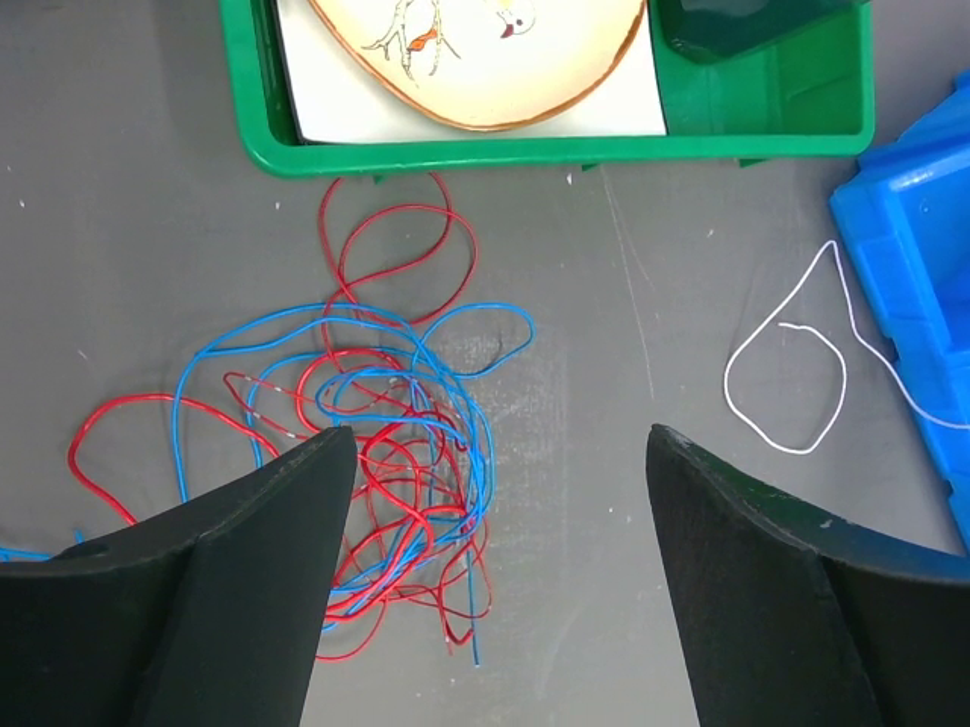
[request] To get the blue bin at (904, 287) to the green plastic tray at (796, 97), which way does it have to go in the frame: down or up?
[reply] up
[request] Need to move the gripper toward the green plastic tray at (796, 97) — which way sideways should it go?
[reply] right
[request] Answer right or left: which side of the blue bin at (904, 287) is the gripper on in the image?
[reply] left
